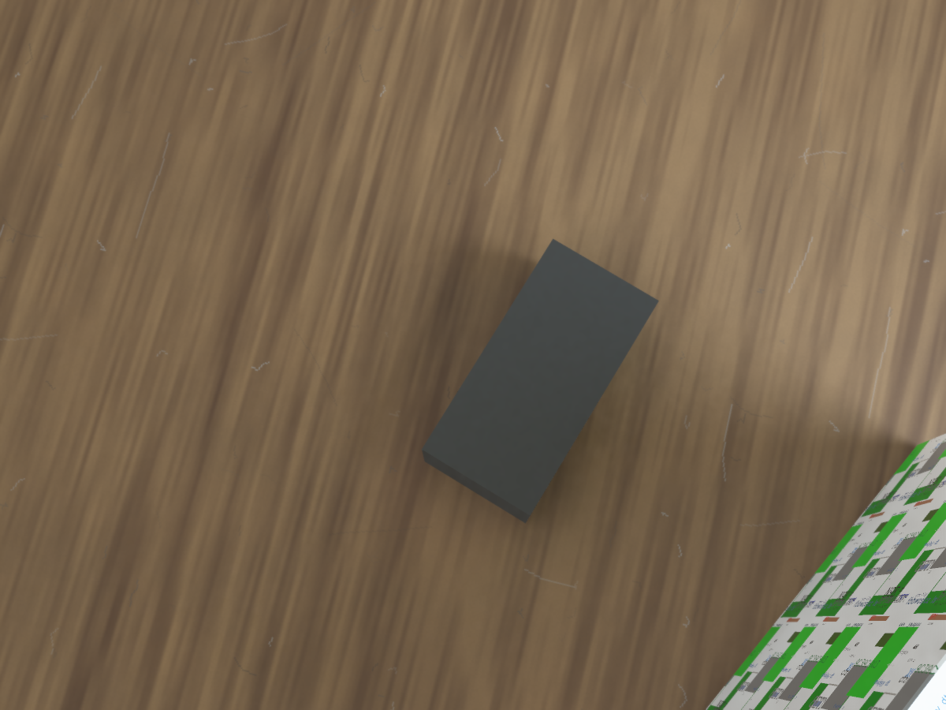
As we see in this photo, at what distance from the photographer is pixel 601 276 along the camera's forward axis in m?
0.52

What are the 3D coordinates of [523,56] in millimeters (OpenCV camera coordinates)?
(23, -132, 580)

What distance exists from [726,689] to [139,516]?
24.7cm

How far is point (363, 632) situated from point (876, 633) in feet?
0.71

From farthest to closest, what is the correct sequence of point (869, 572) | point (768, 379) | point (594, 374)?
point (768, 379) > point (594, 374) > point (869, 572)

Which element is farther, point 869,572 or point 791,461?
point 791,461

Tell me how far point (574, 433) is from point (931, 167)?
0.676 feet

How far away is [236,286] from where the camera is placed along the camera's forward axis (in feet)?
1.83

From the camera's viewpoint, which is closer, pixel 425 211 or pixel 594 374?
pixel 594 374

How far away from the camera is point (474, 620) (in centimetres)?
53.1

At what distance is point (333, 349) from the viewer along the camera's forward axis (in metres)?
0.55

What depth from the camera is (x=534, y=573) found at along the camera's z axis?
53.4 cm

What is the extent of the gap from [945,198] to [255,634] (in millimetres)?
347

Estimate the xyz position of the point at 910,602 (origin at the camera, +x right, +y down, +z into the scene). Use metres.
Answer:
(0.128, 0.072, 0.384)

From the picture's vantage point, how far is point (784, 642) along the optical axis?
0.49 meters

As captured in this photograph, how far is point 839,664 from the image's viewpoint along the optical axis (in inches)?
15.77

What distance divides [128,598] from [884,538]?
0.30m

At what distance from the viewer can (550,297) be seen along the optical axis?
1.701 ft

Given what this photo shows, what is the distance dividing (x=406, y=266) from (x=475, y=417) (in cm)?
8.6

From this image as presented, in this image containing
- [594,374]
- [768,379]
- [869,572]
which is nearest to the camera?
[869,572]

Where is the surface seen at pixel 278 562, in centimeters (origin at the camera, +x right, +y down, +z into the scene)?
(-7.9, 8.5, 53.5)

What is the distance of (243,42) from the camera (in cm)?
58.1

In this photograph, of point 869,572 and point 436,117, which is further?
point 436,117
